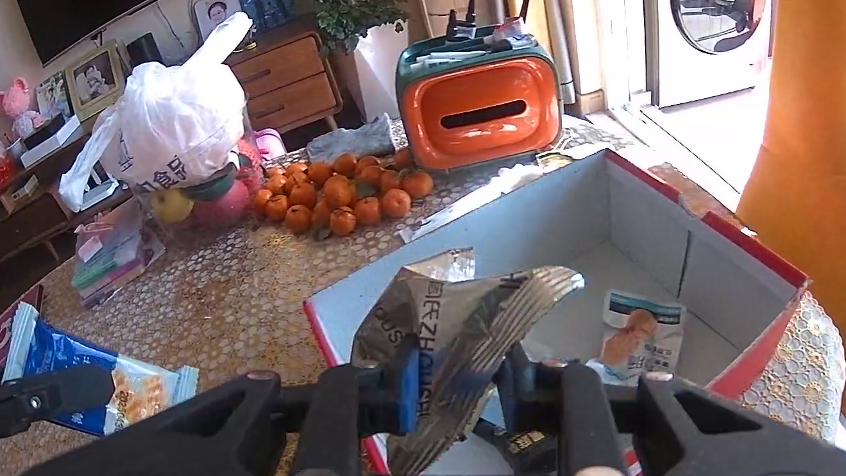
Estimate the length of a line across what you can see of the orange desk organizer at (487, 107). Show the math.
Real size ≈ 18.2 cm
Edge pixels: (401, 112), (556, 80)
Size in the image = √((556 - 401)² + (112 - 80)²) = 158 px
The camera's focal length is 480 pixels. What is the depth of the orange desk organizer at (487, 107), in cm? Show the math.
Depth = focal length × real size / size in the image = 480 × 18.2 / 158 = 55.3 cm
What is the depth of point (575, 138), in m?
0.600
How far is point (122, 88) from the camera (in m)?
1.638
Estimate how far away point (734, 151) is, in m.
1.415
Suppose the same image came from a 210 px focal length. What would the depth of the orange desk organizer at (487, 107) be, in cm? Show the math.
Depth = focal length × real size / size in the image = 210 × 18.2 / 158 = 24.2 cm
